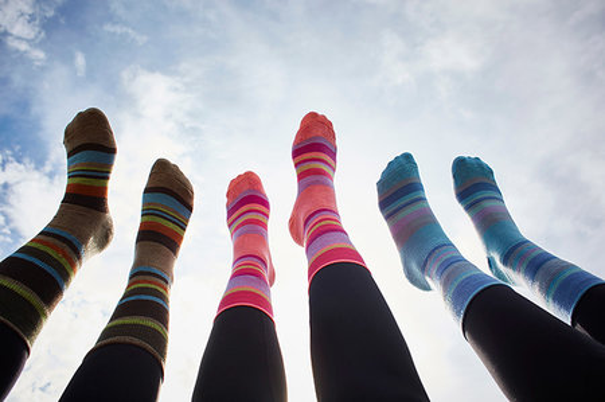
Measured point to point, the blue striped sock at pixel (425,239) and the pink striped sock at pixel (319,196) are 20.2 centimetres apart.
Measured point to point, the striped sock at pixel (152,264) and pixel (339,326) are 35.1 centimetres apart.
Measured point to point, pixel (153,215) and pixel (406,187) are 54.0 centimetres apart.
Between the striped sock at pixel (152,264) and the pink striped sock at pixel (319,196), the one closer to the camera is the striped sock.
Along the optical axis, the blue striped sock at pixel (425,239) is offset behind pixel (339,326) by 30.5 centimetres.
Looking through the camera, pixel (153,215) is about 81.7 centimetres away.
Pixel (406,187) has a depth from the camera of 93.7 centimetres.
